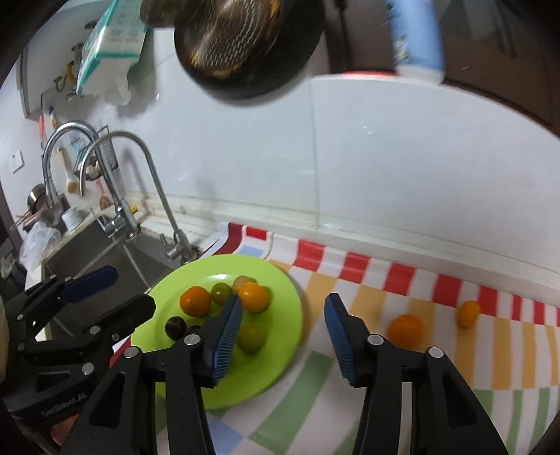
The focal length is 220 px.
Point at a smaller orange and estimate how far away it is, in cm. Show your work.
Position in the image: (255, 300)
Edges: (247, 282), (260, 311)
Span in the image = √((260 - 247)² + (311 - 282)²) = 32 px
True span ≈ 3.7 cm
Depth = focal length · true span / span in the image = 220 · 3.7 / 32 = 25.4 cm
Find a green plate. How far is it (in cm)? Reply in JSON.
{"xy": [249, 375], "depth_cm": 17.6}
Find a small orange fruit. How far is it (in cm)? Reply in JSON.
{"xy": [405, 330], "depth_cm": 17.5}
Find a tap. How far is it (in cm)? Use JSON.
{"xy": [181, 248], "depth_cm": 35.3}
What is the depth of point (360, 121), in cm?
20.0
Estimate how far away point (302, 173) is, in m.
0.28
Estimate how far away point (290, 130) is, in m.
0.25
